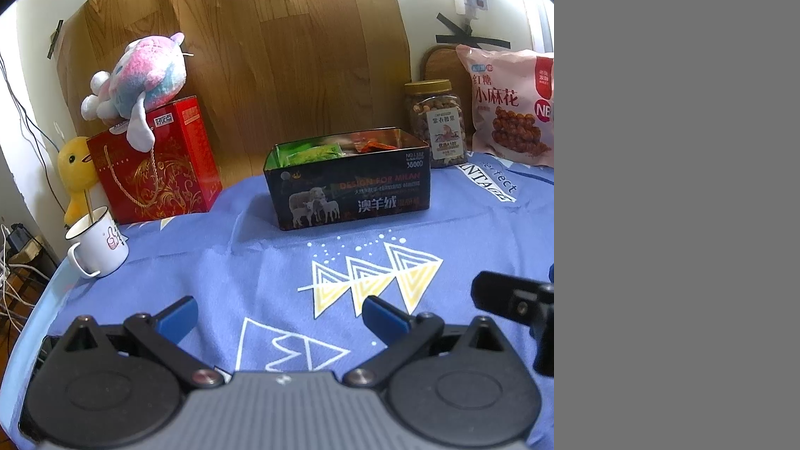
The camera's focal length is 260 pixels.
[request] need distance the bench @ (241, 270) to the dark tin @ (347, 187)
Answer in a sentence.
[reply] The bench @ (241, 270) and the dark tin @ (347, 187) sit about 149 mm from each other.
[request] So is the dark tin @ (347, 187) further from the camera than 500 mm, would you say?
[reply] nope
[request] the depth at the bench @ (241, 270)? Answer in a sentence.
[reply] In camera coordinates, the bench @ (241, 270) has a depth of 277 mm.
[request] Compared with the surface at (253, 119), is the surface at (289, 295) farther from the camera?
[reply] nope
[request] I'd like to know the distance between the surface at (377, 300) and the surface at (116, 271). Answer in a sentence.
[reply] From the surface at (377, 300) to the surface at (116, 271) it is 362 mm.
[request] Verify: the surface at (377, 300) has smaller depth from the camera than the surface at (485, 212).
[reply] yep
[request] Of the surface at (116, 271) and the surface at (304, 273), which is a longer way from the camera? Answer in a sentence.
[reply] Between the surface at (116, 271) and the surface at (304, 273), the object deeper in the scene is the surface at (116, 271).
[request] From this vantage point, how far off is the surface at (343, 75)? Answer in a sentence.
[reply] The surface at (343, 75) has a depth from the camera of 404 mm.
